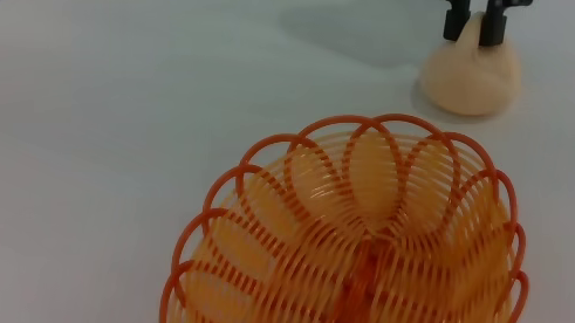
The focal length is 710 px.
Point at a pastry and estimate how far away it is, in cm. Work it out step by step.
Position in the image: (472, 80)
Opposite edges: (439, 107), (510, 42)
Size in the image = sqrt((510 - 439)^2 + (107 - 42)^2) = 96 px
Real size: about 5.7 cm
Depth = focal length * real size / size in the image = 710 * 5.7 / 96 = 42.2 cm
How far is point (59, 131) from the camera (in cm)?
42.7
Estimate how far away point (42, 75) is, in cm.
47.6
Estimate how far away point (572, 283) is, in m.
0.329
